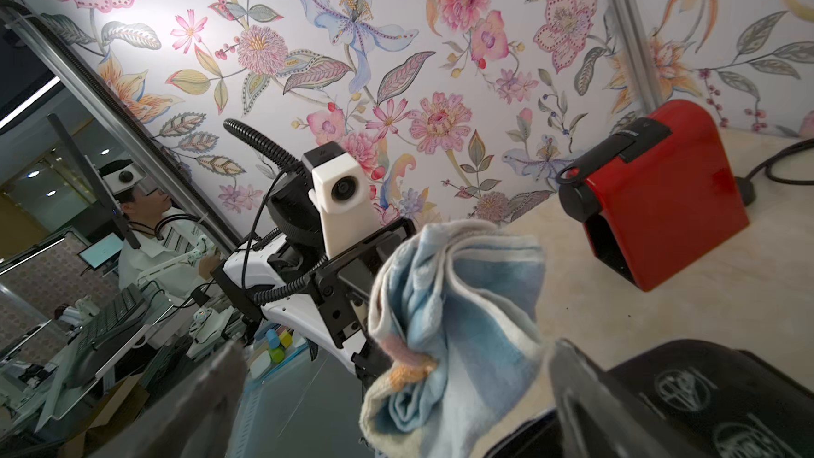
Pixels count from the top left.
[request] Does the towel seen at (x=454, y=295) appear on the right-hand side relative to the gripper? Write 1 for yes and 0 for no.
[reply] 1
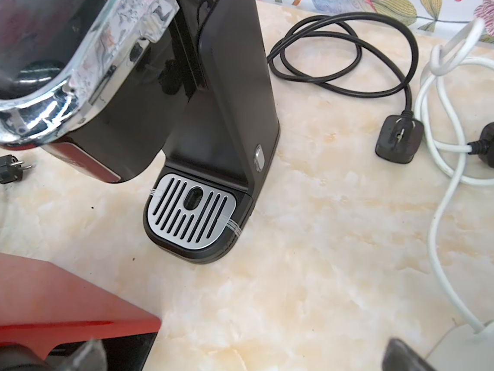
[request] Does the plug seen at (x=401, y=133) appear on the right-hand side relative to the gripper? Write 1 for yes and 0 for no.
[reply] 1
